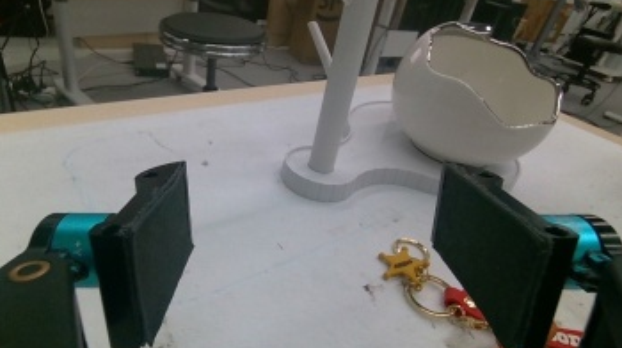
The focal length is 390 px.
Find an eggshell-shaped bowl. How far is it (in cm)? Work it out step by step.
Location: (477, 105)
Edges: (400, 67), (546, 136)
Size in pixels = sqrt((546 - 400)^2 + (136 - 67)^2) = 161 px
Actual size: about 12.6 cm
Distance from the camera = focal length * actual size / size in pixels = 390 * 12.6 / 161 = 30.5 cm
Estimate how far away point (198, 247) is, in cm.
22.9
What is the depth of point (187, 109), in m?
0.378
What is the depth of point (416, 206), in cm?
30.3
